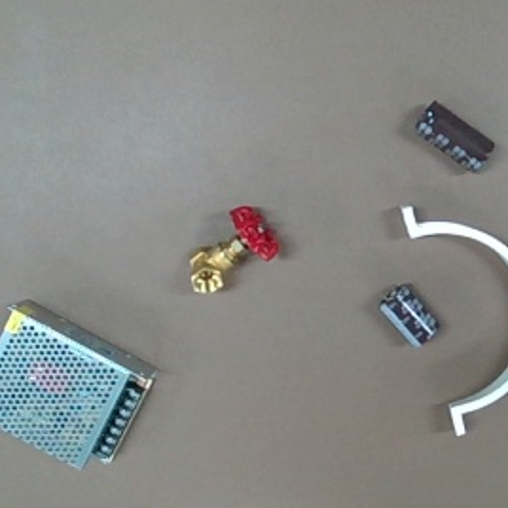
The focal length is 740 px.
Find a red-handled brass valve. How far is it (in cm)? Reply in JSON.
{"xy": [256, 237], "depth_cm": 57.9}
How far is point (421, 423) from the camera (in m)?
0.644
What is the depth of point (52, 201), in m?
0.626
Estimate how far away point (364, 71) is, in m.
0.605
